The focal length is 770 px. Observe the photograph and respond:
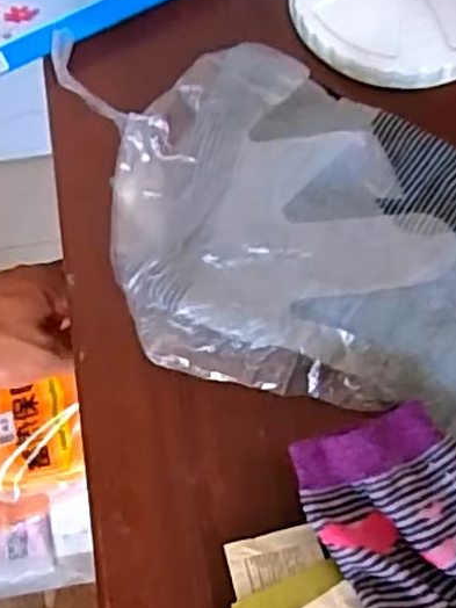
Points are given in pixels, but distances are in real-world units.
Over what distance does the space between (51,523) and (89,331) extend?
0.664 feet

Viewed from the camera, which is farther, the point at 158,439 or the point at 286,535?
the point at 158,439

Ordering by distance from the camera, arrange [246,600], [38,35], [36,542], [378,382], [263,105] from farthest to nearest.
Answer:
[36,542], [38,35], [263,105], [378,382], [246,600]

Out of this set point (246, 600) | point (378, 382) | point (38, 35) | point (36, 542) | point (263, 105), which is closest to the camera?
point (246, 600)

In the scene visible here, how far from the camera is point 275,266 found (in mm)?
361

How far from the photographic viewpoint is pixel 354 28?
1.376ft

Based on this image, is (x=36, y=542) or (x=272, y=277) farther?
(x=36, y=542)

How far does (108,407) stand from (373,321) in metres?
0.134

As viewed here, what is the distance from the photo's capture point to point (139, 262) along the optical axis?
369 mm

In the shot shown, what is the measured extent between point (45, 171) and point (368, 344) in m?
1.021

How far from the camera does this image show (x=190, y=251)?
14.49 inches

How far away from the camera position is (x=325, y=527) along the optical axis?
0.305m

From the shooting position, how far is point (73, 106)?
0.420 m

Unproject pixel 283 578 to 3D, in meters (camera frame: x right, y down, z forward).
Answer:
(0.023, 0.115, 0.316)

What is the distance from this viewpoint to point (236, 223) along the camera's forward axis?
0.370 metres

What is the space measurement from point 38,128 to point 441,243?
3.086ft

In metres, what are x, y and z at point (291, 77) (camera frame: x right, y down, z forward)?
(0.034, -0.117, 0.410)

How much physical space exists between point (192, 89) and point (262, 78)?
0.041m

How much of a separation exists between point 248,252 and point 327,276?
38 mm

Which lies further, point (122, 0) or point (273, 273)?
point (122, 0)

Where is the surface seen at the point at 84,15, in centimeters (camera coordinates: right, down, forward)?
(-7.8, -15.6, 44.4)

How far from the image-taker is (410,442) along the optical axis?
0.316 meters

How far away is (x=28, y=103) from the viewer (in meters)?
1.163
